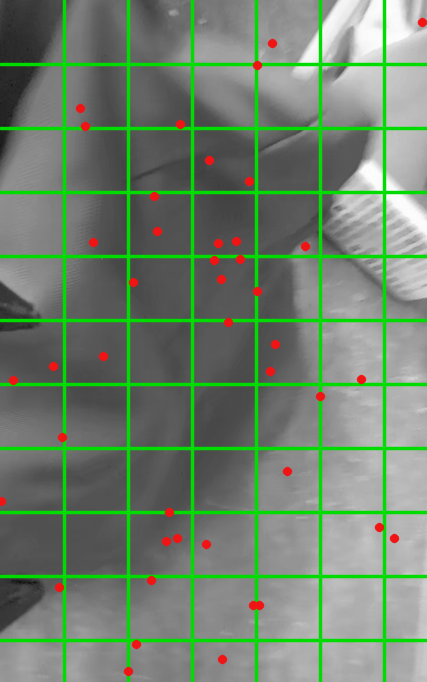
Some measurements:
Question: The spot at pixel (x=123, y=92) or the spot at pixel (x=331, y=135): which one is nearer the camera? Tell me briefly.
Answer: The spot at pixel (x=123, y=92), by the look of it.

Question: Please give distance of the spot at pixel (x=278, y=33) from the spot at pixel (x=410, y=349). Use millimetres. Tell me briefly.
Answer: ~377 mm

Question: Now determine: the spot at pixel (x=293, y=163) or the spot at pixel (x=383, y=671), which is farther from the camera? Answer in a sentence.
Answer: I'd go with the spot at pixel (x=383, y=671).

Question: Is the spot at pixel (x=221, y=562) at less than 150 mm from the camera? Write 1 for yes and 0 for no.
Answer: 0

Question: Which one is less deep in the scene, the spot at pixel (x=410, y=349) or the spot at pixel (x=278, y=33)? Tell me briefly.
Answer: the spot at pixel (x=410, y=349)

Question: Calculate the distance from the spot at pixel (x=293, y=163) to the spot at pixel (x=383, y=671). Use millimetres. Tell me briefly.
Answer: About 398 mm.

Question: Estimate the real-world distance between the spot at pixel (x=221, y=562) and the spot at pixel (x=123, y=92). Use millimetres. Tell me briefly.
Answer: Just about 290 mm.

